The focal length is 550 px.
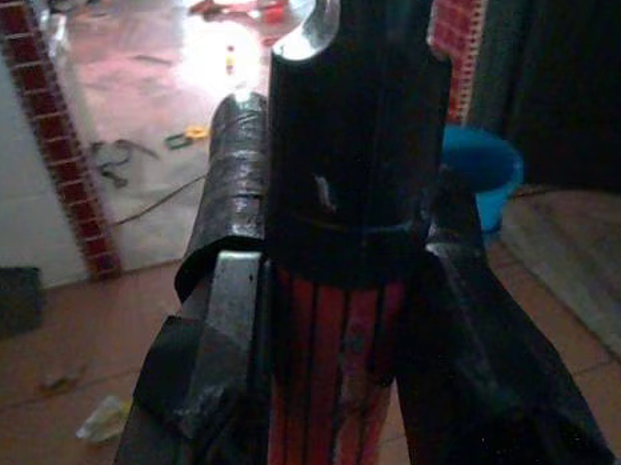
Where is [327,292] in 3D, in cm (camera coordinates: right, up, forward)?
(0.2, -0.8, 7.3)

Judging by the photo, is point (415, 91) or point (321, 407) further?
point (321, 407)

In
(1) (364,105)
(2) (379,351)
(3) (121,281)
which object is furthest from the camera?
(3) (121,281)

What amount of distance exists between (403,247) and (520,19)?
1265mm

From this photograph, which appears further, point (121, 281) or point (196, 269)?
point (121, 281)

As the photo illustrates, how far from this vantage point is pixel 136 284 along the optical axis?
1186 mm

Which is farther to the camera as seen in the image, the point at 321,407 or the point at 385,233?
the point at 321,407

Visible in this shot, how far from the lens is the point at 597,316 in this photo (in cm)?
108.5

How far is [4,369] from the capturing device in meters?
1.025

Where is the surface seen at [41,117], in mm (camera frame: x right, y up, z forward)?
(-476, 204, 939)

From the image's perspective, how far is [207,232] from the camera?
8.4 centimetres

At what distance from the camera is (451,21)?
48.61 inches

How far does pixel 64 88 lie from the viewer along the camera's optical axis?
94.9cm

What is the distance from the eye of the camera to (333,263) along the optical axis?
7.0 centimetres

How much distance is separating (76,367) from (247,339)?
107.7 cm

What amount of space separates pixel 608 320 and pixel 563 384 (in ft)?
3.818

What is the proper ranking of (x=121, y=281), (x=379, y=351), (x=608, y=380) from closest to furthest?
(x=379, y=351) → (x=608, y=380) → (x=121, y=281)

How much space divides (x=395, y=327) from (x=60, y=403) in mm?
1044

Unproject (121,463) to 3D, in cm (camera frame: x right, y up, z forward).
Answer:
(-2.1, -2.5, 6.0)

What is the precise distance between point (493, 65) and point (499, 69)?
0.70 inches

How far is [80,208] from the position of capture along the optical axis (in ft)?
3.522

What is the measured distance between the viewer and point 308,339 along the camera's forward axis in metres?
0.080
